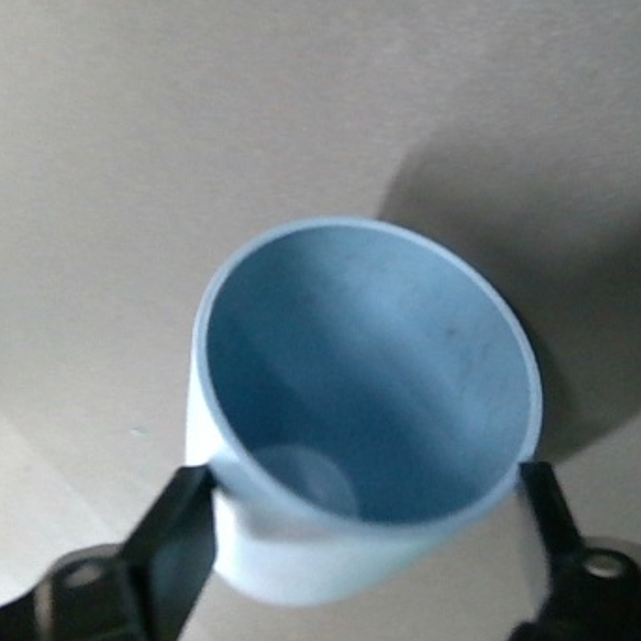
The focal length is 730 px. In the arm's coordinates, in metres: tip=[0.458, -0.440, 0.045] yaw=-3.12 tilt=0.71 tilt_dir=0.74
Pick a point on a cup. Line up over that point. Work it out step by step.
Cup: at (365, 415)
Where the gripper would land: (367, 526)
Offset right in the image ≈ -0.023 m
Offset up in the image ≈ -0.002 m
Image right, in the arm's axes = (cos(yaw), sin(yaw)) = (cos(-3.12), sin(-3.12)) = (-1.000, -0.022)
Image up, in the arm's axes = (-sin(yaw), cos(yaw)) = (0.022, -1.000)
Move = offset right × image right + offset up × image up = -0.023 × (-1.000, -0.022) + (-0.002) × (0.022, -1.000) = (0.023, 0.003) m
New position = tip + move = (0.458, -0.440) + (0.023, 0.003) = (0.481, -0.437) m
Distance to move = √(0.023² + 0.003²) = 0.023 m
Lined up before the move (within 0.02 m)? 0.023 ≥ 0.02, so no
